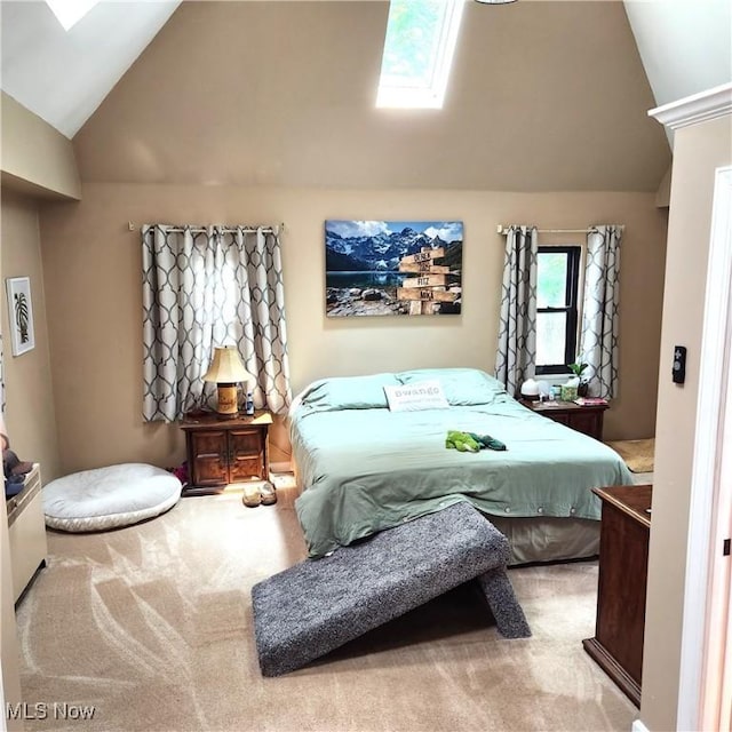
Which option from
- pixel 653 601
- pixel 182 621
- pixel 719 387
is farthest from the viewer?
pixel 182 621

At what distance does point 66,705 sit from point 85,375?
2.98 metres

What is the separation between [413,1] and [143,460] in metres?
3.92

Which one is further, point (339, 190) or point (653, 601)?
point (339, 190)

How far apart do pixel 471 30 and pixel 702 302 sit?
302 cm

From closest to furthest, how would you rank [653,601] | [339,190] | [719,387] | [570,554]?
[719,387] → [653,601] → [570,554] → [339,190]

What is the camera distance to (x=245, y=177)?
16.7 feet

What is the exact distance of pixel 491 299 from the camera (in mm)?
5723

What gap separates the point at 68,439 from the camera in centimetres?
516

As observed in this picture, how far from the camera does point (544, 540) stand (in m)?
3.73

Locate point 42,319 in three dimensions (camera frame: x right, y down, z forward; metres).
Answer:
(-2.41, -0.35, 4.91)

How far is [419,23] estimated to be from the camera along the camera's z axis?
446 centimetres

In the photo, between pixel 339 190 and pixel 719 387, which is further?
pixel 339 190

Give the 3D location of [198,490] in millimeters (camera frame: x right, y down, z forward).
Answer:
(-1265, 937, 4957)

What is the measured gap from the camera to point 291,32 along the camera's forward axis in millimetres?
4082

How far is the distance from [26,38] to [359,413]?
3061 millimetres

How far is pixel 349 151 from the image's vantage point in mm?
5004

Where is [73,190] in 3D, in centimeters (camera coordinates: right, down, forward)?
(-208, -125, 468)

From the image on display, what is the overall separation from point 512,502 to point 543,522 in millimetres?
249

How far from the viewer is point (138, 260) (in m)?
5.07

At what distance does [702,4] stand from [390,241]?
8.73 feet

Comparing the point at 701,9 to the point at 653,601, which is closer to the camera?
the point at 653,601

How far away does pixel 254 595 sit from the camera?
3.34 meters
